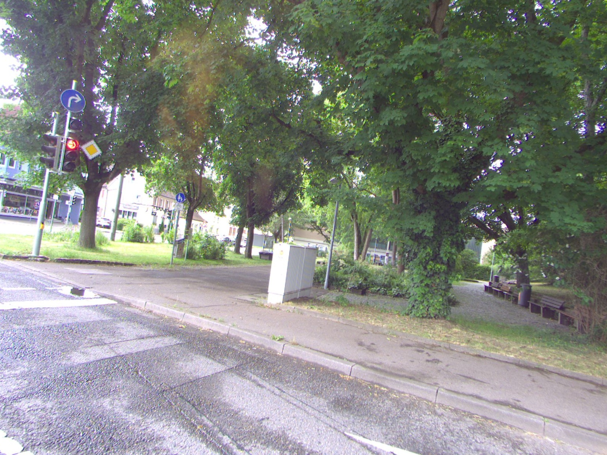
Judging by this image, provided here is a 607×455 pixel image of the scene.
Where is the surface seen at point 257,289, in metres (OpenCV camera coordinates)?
(-1.42, 1.85, 11.60)

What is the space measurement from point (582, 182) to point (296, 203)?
2283 cm

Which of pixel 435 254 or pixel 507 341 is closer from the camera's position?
pixel 507 341

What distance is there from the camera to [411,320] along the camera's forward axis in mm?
8297

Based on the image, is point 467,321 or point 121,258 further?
point 121,258

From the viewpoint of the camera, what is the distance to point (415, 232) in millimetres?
9010

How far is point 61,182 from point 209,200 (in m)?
15.9

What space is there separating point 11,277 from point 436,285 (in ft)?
29.9

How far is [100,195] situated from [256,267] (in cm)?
847

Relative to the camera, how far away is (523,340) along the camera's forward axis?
790 cm

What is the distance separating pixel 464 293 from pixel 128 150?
1888 centimetres

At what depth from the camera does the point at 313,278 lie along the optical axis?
10.4 m

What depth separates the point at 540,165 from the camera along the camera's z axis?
612 cm

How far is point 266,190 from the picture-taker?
26976mm

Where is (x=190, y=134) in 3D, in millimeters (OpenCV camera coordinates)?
(-3729, -2934, 12472)

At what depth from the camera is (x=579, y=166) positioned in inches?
249

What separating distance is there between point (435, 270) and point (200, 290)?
18.9 feet

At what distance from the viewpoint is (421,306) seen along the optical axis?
8467 mm

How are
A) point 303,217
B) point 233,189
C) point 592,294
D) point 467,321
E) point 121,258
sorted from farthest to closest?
point 303,217 → point 233,189 → point 121,258 → point 467,321 → point 592,294

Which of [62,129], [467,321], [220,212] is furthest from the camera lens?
[220,212]

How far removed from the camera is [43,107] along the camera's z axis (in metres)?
15.7

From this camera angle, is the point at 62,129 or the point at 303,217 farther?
the point at 303,217

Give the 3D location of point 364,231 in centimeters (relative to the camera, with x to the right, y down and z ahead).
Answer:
(744, 54, 4570)
